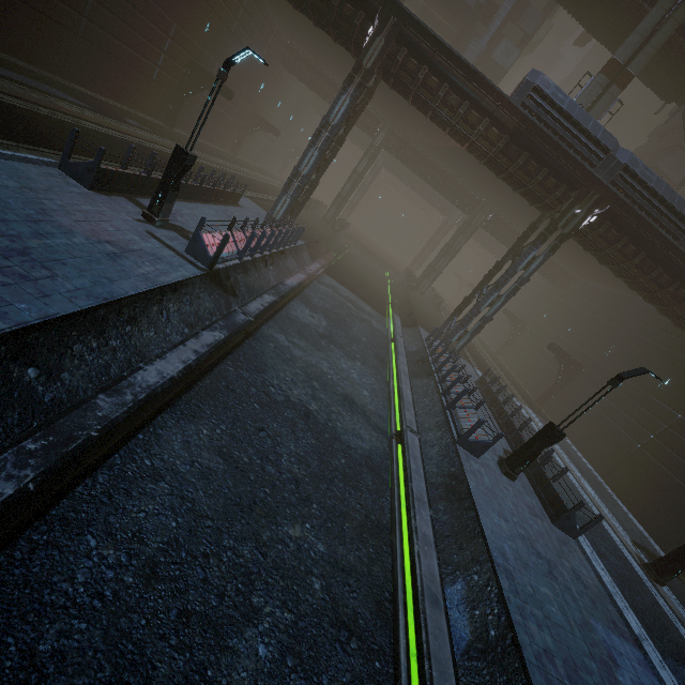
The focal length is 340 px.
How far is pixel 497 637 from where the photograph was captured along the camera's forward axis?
6566 millimetres

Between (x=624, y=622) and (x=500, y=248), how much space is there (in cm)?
5081

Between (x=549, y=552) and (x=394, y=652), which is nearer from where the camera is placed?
(x=394, y=652)

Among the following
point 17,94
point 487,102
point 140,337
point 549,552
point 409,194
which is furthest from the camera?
point 409,194

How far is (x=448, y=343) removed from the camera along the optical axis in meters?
20.6

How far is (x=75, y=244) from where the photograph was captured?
7.56 m

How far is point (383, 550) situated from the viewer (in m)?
7.58

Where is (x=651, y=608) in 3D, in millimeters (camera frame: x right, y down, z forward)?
(10023, 8633, 11117)

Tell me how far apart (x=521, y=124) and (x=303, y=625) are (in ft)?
71.2

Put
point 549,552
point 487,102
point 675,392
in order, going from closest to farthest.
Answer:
point 549,552
point 487,102
point 675,392

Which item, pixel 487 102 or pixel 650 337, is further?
pixel 650 337

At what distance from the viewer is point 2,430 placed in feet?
15.7

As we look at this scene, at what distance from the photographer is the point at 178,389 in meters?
7.33

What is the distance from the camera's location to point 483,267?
6762cm

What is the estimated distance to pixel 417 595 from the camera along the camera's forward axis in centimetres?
629

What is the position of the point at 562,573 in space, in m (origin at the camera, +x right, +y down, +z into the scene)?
(6.01, 6.30, 9.36)

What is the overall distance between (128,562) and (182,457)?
1.92 m

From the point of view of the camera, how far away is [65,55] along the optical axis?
58.2 feet

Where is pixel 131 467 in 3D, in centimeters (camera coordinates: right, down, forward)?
(-349, 206, 565)

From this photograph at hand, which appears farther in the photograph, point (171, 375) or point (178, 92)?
point (178, 92)

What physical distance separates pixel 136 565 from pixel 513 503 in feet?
34.8

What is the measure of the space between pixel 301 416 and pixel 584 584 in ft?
30.4

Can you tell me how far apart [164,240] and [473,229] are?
3528 cm
